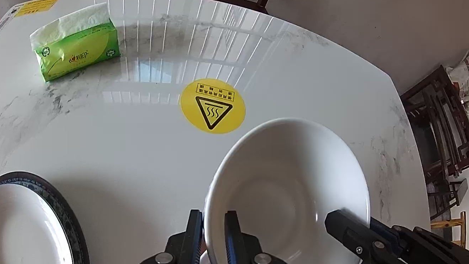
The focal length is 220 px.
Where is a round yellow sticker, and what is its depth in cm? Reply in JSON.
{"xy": [211, 104], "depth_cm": 31.5}
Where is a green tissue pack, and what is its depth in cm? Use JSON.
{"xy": [83, 38], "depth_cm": 23.7}
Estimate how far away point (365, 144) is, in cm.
38.3
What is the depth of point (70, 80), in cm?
27.1
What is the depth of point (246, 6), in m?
0.797
